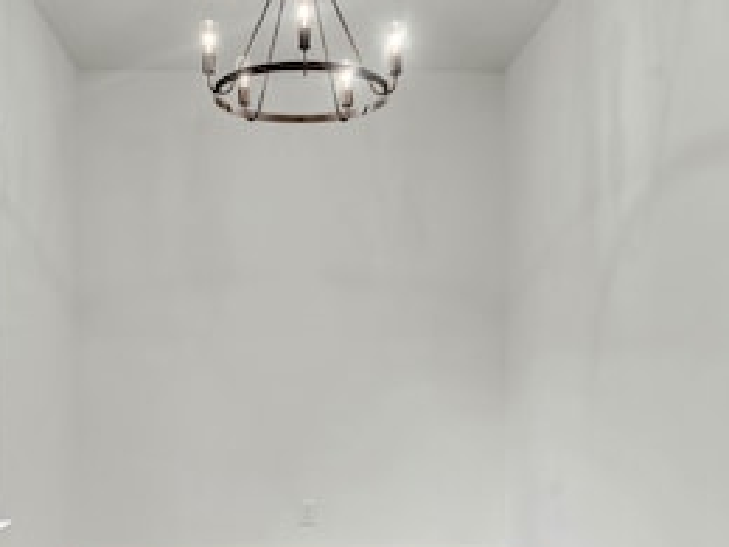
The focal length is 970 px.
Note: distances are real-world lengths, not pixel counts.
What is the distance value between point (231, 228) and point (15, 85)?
61.2 inches

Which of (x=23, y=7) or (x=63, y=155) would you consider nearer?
(x=23, y=7)

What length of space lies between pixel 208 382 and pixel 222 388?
8 centimetres

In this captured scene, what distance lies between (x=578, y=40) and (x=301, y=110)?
5.58 ft

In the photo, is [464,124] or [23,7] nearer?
[23,7]

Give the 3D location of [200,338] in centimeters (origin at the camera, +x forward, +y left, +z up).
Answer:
(512, 89, -35)

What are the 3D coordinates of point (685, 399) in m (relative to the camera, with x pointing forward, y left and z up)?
(2.99, -0.96, -0.39)

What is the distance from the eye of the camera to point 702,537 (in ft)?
9.32

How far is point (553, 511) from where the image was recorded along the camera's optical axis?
4309mm

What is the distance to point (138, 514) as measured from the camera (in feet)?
16.4

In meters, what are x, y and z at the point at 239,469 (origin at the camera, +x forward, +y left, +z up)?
(5.08, 0.68, -1.05)

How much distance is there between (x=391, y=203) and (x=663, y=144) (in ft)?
7.24

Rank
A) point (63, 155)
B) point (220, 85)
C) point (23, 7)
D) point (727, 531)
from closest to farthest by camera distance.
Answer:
point (727, 531) → point (220, 85) → point (23, 7) → point (63, 155)

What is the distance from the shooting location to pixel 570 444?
4.13m

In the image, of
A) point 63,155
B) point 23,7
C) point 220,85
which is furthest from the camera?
point 63,155

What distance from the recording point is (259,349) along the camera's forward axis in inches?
203

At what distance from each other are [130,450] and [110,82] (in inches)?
77.6

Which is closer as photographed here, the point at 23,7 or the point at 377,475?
the point at 23,7

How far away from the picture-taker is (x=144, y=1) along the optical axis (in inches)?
165

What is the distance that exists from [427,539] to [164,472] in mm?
1452

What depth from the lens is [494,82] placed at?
5398 millimetres

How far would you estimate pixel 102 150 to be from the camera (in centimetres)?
512

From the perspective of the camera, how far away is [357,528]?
511cm
